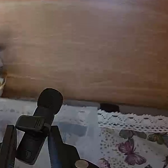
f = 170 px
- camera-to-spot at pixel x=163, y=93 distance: 37.9 cm
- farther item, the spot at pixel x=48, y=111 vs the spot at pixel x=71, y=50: The spot at pixel x=71, y=50
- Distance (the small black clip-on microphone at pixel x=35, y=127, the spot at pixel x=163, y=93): 33.9 cm
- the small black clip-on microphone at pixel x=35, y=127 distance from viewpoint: 12.6 cm
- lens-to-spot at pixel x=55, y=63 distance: 34.8 cm
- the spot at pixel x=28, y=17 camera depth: 29.8 cm
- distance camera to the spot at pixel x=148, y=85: 37.0 cm
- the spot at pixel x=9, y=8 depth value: 28.7 cm
